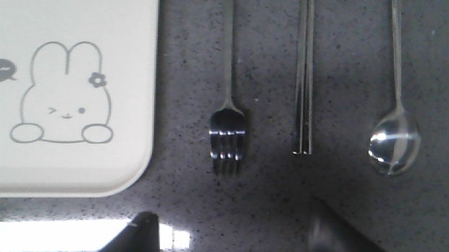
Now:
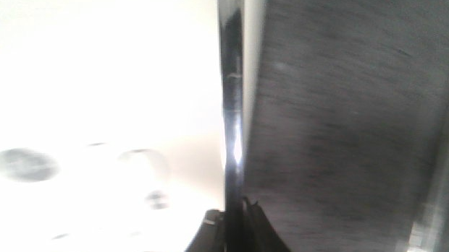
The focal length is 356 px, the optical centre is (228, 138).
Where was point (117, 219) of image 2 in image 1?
[61, 102]
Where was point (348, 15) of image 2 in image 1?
out of view
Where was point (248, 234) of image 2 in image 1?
on the gripper
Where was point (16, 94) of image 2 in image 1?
out of view
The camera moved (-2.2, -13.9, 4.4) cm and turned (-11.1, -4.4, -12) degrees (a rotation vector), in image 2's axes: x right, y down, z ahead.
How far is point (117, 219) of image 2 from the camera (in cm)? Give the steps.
Same point in image 1: (61, 102)
Lens distortion: small
Without the rotation = (61, 102) rotated by (11.1, 4.4, 12) degrees = (104, 0)
Parallax in y = 0 - 219 = -219 px
Pixels from centre = 0 - 138 = -138 px
Depth = (focal length * move down - pixels from centre * move ahead) / parallax = (356 * (-13.9) - (-138) * 4.4) / (-219) = (-4948.4 - (-607.2)) / (-219) = -4341.2 / (-219) = 19.8 cm
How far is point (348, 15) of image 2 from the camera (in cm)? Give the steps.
Same point in image 1: out of view, so can't triangulate
Depth ~ 18.5 cm
